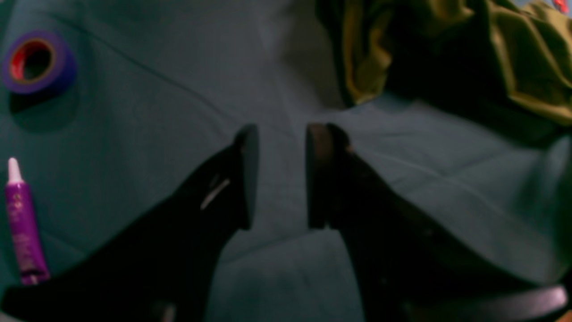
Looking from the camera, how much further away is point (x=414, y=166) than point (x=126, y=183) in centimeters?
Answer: 5.8 centimeters
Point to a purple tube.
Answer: (x=22, y=224)
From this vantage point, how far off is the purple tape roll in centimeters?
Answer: 18.1 centimeters
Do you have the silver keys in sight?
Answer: nope
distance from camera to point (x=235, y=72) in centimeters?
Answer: 21.7 centimeters
